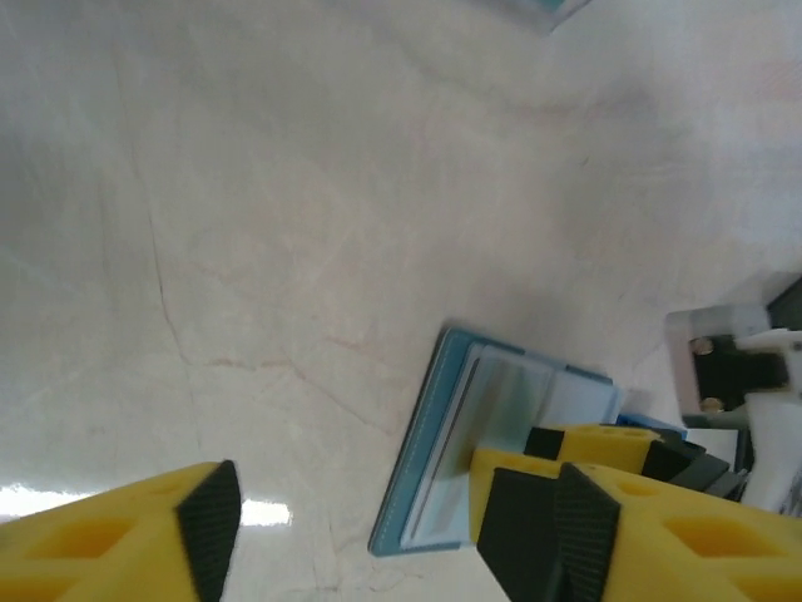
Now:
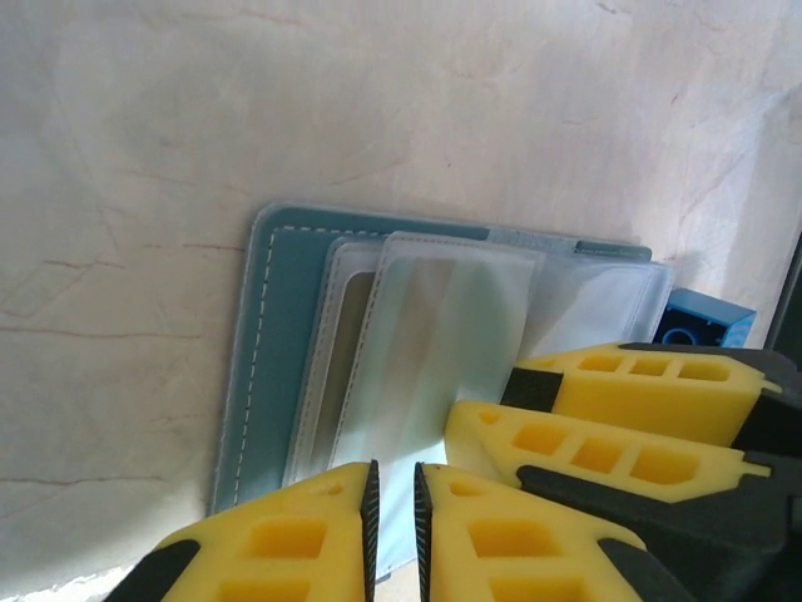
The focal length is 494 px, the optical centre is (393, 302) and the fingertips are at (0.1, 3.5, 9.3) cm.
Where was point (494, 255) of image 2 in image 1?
[527, 364]
